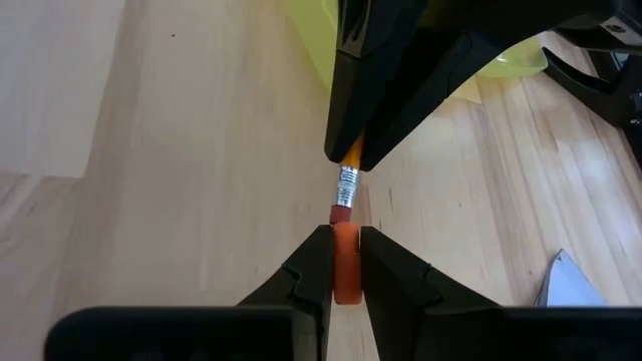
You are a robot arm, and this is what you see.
Question: Pick the farther one: the point at (178, 179) or the point at (362, 129).
a: the point at (178, 179)
b: the point at (362, 129)
Answer: a

Question: Check whether the distance from the camera to the point at (61, 309) exceeds 20 cm.
a: No
b: Yes
Answer: a

Question: What's the distance to the point at (277, 34) from the camera position?
a: 34.7 cm
b: 57.1 cm
c: 21.0 cm
d: 94.2 cm
Answer: c

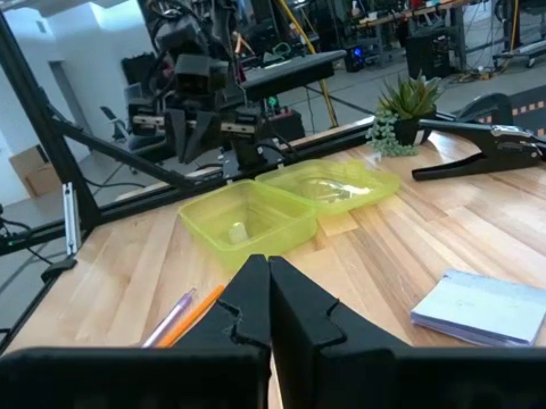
Question: Pick the farther one: the point at (448, 141) or the point at (336, 21).
a: the point at (336, 21)
b: the point at (448, 141)
Answer: a

Question: Check whether the distance from the camera to the point at (27, 144) exceeds 800 cm.
a: Yes
b: No
Answer: b

Question: What's the distance to the point at (156, 295) from the camera position?
a: 44.5 cm
b: 25.9 cm
c: 131.8 cm
d: 76.6 cm
Answer: a

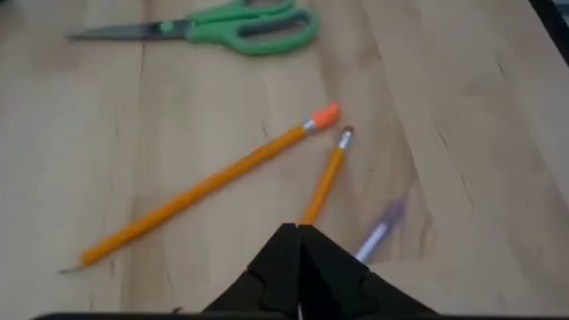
Question: Pick the farther one: the point at (250, 36) or the point at (199, 228).
a: the point at (250, 36)
b: the point at (199, 228)
Answer: a

Question: Check whether the distance from the camera to the point at (551, 23) exceeds 70 cm.
a: Yes
b: No
Answer: b

Question: What's the distance to the point at (226, 100) from the camera position?
a: 26.7 cm
b: 46.5 cm
c: 15.3 cm
d: 8.8 cm
Answer: a

